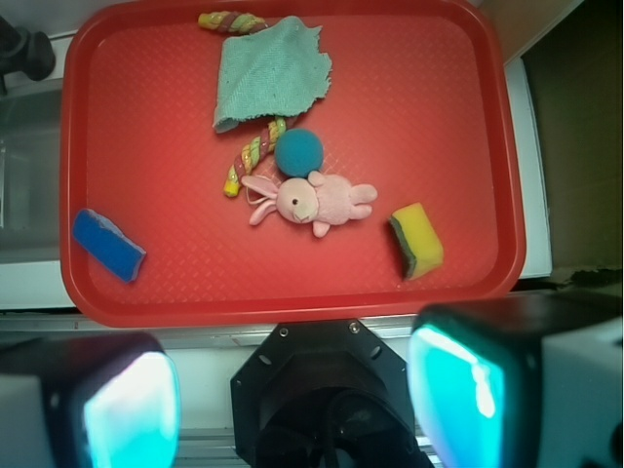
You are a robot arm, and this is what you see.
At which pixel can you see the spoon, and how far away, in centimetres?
I can't answer that: there isn't a spoon in the photo.
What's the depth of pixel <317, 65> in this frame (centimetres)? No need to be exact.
~29 cm
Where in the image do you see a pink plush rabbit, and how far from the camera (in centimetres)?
<317, 202>, 28 cm
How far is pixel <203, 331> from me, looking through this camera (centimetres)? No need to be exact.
~28 cm
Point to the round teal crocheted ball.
<299, 152>
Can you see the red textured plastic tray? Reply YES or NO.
YES
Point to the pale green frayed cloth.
<268, 73>
